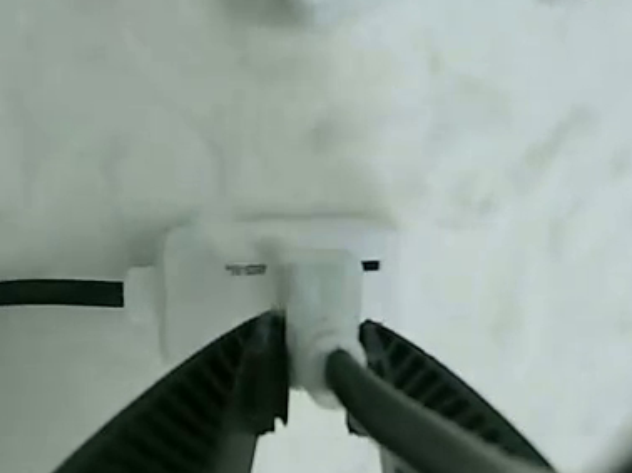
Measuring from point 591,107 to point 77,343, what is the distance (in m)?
0.126

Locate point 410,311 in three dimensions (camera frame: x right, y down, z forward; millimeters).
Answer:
(21, 17, 170)

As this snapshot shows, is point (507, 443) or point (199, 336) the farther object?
point (199, 336)

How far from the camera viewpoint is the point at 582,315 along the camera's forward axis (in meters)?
0.169

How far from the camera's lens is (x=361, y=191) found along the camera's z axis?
0.168m

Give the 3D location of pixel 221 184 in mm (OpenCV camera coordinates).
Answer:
(-21, -11, 167)

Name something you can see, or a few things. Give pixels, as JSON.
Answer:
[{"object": "white socket block", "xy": [209, 289]}, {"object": "white two-prong plug", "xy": [316, 305]}]

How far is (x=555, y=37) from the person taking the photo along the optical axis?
163 mm

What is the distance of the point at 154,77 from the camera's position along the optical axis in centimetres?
16.7

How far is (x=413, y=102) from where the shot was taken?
0.542 ft

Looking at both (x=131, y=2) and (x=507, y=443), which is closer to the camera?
(x=507, y=443)

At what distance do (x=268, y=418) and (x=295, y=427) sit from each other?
0.175 ft

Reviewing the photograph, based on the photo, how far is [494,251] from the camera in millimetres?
168

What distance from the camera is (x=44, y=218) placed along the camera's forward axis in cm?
17.1

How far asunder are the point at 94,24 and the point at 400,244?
0.082 meters

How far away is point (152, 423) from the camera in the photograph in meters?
0.104

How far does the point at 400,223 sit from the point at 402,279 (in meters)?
0.013
